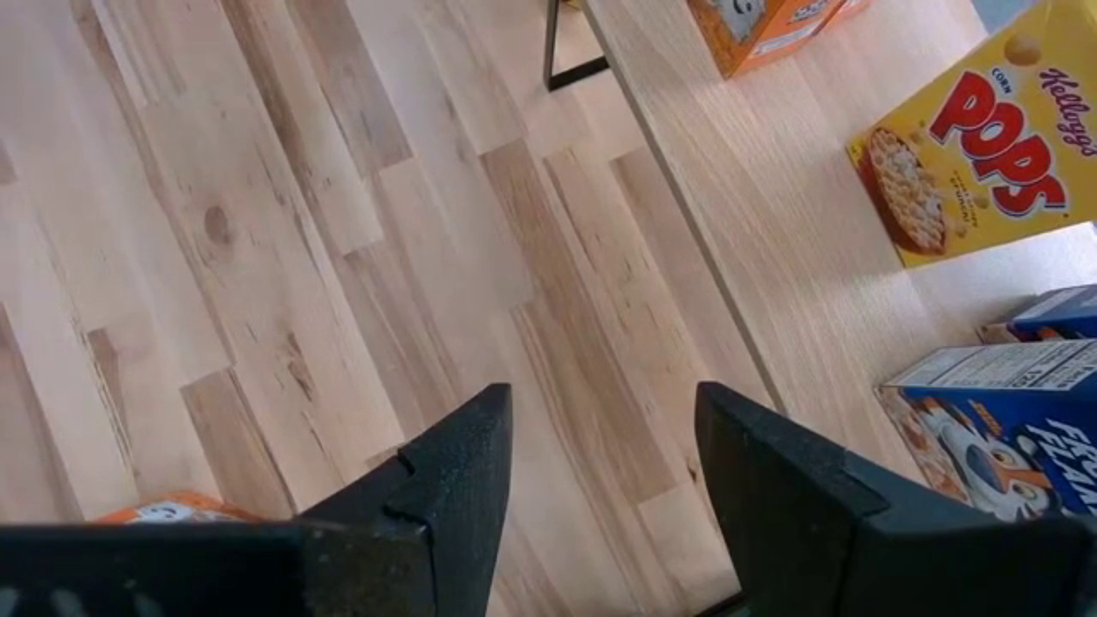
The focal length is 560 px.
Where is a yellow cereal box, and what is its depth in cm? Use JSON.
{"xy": [977, 160], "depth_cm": 21.9}
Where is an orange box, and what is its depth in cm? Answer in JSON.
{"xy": [756, 31], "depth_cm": 24.8}
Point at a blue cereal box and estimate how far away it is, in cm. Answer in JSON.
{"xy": [991, 405], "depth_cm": 20.6}
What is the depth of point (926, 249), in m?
0.26
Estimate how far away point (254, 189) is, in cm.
41.4
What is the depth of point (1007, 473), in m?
0.21
